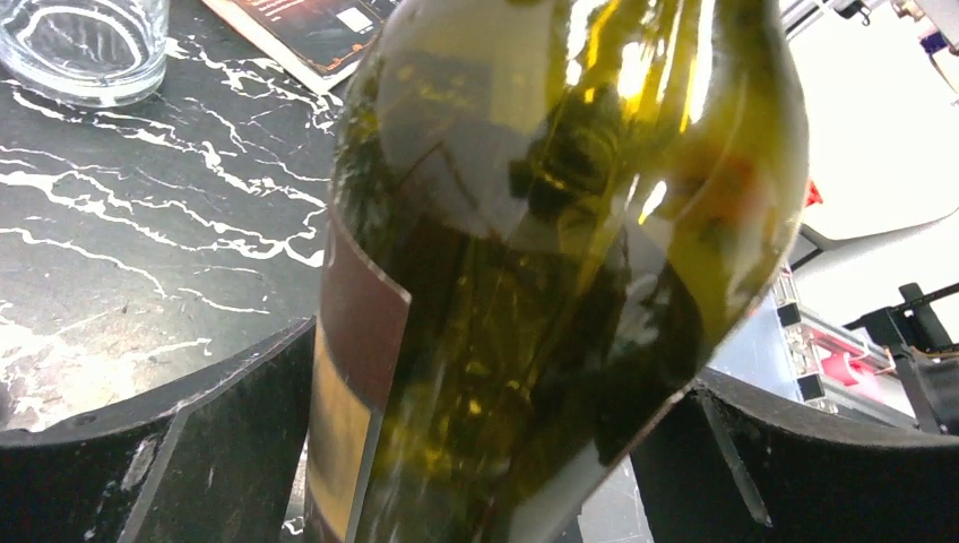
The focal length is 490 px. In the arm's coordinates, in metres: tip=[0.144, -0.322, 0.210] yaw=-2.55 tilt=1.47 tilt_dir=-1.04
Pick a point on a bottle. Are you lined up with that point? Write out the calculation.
Bottle: pixel (570, 172)
Going straight down, the gripper lands at: (299, 458)
Offset right in the image ≈ -0.034 m, ignoring height (the point only appears right of the landing spot because of the viewpoint)
Offset up in the image ≈ -0.023 m, ignoring height (the point only appears above the landing spot because of the viewpoint)
Image right, in the arm's axes = (cos(yaw), sin(yaw)) = (cos(-2.55), sin(-2.55)) = (-0.830, -0.558)
Image up, in the arm's axes = (-sin(yaw), cos(yaw)) = (0.558, -0.830)
Move = offset right * image right + offset up * image up = -0.034 * (-0.830, -0.558) + (-0.023) * (0.558, -0.830) = (0.015, 0.038) m
New position = tip + move = (0.144, -0.322) + (0.015, 0.038) = (0.159, -0.284) m
Distance to move = sqrt(0.015^2 + 0.038^2) = 0.041 m
Lined up (within 0.02 m)? 0.041 >= 0.02, so no
